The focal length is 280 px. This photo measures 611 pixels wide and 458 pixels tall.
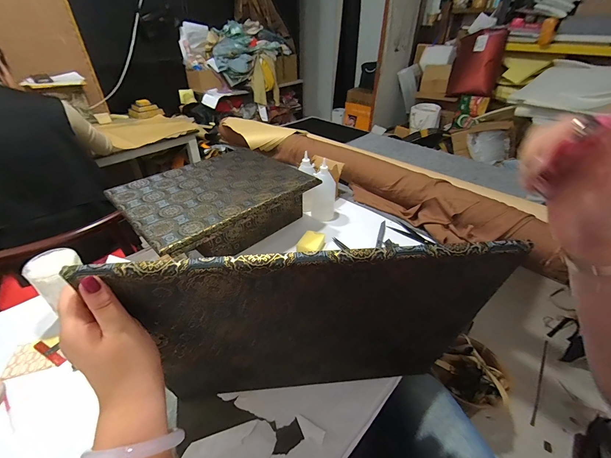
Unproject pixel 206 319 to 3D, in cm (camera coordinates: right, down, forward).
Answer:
(-11.4, 10.4, 32.7)

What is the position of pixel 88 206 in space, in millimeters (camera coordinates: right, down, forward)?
(-872, -90, 1145)

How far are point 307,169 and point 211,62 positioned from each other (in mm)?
1667

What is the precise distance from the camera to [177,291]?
0.28 meters

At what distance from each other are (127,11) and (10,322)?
187.4cm

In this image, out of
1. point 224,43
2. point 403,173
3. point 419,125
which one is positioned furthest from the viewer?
point 419,125

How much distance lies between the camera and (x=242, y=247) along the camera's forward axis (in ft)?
2.65

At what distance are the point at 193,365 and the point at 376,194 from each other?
80.3 centimetres

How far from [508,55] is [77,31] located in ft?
8.35

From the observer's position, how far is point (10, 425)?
46.0 centimetres

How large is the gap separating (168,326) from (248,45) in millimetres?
2376

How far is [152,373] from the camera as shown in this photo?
0.28 metres

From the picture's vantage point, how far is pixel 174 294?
0.28 metres

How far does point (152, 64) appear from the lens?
1.90 m

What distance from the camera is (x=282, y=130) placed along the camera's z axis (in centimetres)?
126.7

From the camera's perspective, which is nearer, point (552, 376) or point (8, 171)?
point (8, 171)

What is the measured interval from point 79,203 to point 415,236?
1.26 meters

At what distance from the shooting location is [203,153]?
199.9 centimetres

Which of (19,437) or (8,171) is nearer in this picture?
(19,437)

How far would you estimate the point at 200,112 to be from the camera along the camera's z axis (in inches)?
80.71

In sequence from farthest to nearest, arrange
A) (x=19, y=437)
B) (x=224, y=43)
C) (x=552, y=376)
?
(x=224, y=43)
(x=552, y=376)
(x=19, y=437)

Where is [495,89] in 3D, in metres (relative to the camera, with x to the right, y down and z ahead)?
(1.380, -1.014, 2.074)

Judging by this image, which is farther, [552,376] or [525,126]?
[525,126]
